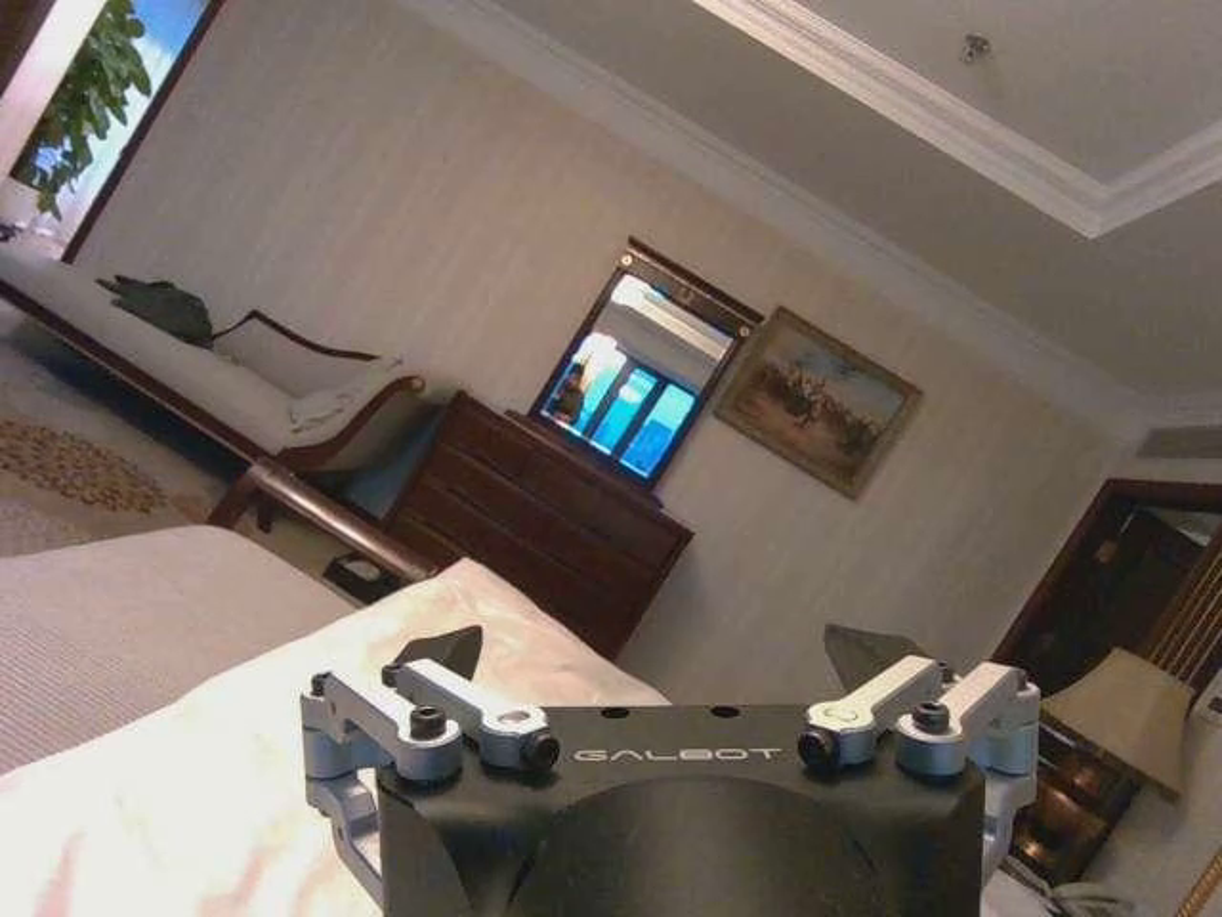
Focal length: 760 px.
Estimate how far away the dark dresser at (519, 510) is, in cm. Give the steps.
True span ≈ 110.6 cm
Edge pixels: (423, 457), (657, 587)
Apparent span = √((657 − 423)² + (587 − 457)²) = 268 px
Depth = focal length × true span ÷ apparent span = 760 × 110.6 ÷ 268 = 313.6 cm
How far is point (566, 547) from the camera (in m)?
3.109
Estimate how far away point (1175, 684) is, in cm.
219.6
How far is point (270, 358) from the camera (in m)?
3.571
